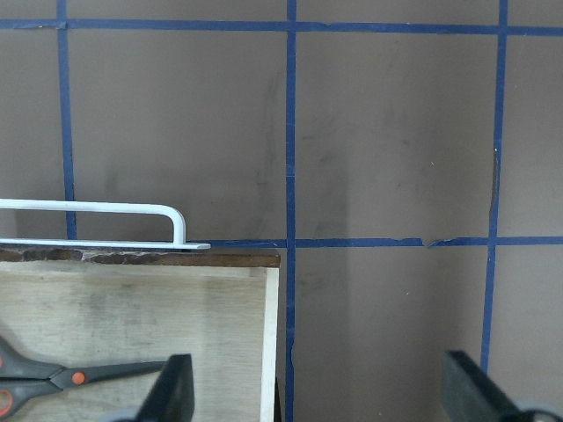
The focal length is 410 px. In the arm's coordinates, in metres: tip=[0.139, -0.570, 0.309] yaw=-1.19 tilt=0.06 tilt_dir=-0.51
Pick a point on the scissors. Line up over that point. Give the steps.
Scissors: at (26, 378)
Spot straight below the gripper: (282, 246)
Offset right in the picture: about -0.221 m
Offset up in the picture: about -0.088 m
Picture right, in the arm's axes = (cos(yaw), sin(yaw)) = (cos(-1.19), sin(-1.19)) = (0.372, -0.928)
Picture up, in the arm's axes = (-sin(yaw), cos(yaw)) = (0.928, 0.372)
Move = offset right * picture right + offset up * picture up = -0.221 * (0.372, -0.928) + (-0.088) * (0.928, 0.372) = (-0.164, 0.172) m
Goal = tip + move = (0.139, -0.570) + (-0.164, 0.172) = (-0.025, -0.398) m
Length of the move = sqrt((-0.164)^2 + 0.172^2) = 0.238 m
Already lined up (within 0.02 m)? 0.238 >= 0.02, so no
